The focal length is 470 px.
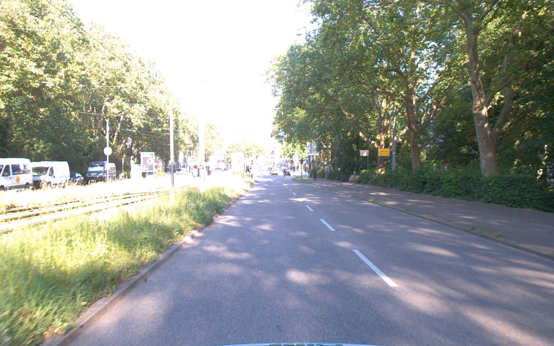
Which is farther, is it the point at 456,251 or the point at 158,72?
the point at 158,72

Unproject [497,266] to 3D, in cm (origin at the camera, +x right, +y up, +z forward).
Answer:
(361, -153, 778)

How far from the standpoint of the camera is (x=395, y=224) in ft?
45.8

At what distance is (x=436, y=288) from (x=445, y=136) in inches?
1804

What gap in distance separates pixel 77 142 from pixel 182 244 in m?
56.7

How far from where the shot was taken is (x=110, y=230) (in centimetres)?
697

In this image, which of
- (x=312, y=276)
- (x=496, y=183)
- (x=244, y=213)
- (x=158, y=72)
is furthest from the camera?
(x=158, y=72)

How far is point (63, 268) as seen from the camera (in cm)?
506

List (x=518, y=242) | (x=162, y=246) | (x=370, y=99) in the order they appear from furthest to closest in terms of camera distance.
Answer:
1. (x=370, y=99)
2. (x=518, y=242)
3. (x=162, y=246)

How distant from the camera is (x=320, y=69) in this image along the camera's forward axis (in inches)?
1158

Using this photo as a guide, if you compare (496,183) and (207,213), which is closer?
(207,213)

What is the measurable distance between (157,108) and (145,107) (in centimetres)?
929

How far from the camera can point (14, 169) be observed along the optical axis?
108 ft

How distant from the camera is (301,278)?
21.9 feet

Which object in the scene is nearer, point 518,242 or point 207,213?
point 518,242

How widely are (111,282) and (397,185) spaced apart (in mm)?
30151

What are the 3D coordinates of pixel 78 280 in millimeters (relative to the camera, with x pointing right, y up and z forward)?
(-2250, -1165, 5155)

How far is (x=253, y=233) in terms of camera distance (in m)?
11.4

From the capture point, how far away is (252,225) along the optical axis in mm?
13133

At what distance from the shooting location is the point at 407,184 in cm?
3275

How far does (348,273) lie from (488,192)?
16278 mm

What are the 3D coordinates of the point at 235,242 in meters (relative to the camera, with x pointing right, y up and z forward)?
(-0.99, -1.46, 9.91)

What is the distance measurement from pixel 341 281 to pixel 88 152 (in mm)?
67847
